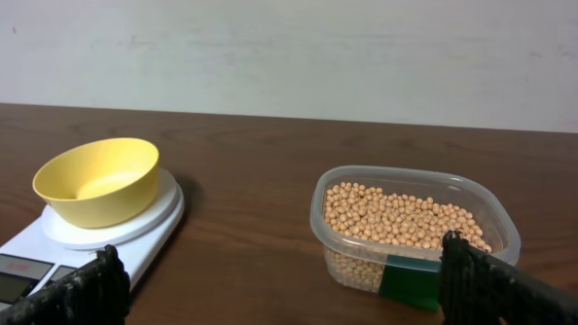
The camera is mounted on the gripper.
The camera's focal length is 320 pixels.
the bowl at pixel x=96, y=183 L/R of the gripper:
left
the scale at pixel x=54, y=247 side relative to gripper (left/right):
left
